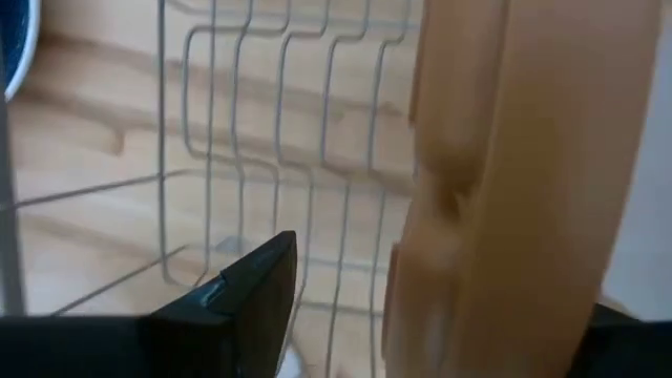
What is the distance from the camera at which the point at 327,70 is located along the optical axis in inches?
10.31

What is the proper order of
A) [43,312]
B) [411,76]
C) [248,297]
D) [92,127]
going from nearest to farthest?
[248,297], [411,76], [92,127], [43,312]

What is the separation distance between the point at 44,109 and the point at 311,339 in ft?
1.008

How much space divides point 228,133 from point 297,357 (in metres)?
0.207

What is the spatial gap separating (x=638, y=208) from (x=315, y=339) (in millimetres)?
280

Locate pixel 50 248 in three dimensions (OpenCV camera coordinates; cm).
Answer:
(-26.6, 5.6, 31.5)

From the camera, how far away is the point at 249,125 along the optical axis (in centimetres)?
27.6

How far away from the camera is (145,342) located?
0.035m

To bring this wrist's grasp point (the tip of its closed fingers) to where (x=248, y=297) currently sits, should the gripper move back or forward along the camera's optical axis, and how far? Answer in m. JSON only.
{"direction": "back", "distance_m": 0.046}

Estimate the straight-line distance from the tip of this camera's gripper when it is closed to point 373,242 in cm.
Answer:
17.9

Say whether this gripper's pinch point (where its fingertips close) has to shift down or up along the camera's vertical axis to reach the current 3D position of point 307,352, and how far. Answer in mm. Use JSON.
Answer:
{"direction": "down", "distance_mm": 131}

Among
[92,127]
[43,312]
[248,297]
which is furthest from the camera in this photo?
[43,312]

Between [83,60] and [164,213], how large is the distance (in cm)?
14.2

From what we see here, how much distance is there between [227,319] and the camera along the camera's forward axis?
0.055m

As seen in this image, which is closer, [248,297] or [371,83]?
[248,297]

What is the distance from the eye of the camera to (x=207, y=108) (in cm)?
27.6

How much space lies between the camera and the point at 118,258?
311 mm

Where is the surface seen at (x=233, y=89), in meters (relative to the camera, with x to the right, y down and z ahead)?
(-0.082, -0.079, 0.272)

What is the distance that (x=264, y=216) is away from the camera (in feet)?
0.951

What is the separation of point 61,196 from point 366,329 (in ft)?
0.981

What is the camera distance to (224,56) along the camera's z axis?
0.876 feet

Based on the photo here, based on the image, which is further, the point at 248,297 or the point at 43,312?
the point at 43,312

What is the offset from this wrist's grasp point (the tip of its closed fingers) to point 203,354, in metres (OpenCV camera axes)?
(-0.029, 0.004, -0.062)

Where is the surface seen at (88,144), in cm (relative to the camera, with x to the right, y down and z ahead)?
(-21.4, -3.8, 29.2)

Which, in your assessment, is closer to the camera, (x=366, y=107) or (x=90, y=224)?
(x=366, y=107)

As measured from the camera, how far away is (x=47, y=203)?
0.306 metres

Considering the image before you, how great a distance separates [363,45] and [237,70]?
0.329ft
